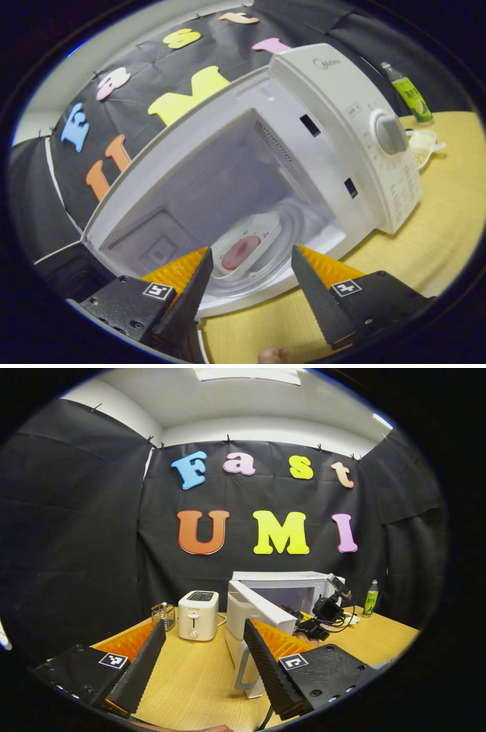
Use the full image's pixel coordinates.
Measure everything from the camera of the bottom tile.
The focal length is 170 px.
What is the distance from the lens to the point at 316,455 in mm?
1012

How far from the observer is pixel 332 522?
0.940m

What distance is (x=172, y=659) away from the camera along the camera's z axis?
12.18 inches

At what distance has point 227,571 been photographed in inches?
34.70

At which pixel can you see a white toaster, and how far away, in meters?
(197, 614), 0.429 meters

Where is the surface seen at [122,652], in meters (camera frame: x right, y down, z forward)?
(-0.072, 0.077, 0.061)

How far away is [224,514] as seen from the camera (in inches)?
36.35

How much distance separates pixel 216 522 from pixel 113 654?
35.42 inches

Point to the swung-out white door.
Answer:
(237, 628)

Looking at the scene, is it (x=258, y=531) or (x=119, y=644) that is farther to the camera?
(x=258, y=531)

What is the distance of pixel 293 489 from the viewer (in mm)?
972

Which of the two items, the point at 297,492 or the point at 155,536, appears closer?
the point at 155,536

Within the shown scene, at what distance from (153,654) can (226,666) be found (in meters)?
0.344

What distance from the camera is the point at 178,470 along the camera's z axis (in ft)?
3.024

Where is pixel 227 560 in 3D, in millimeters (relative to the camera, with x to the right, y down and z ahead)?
(-84, 65, 889)

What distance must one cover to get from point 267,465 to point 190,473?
1.722 feet

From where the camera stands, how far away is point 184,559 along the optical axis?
0.858m

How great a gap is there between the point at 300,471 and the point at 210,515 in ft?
2.453
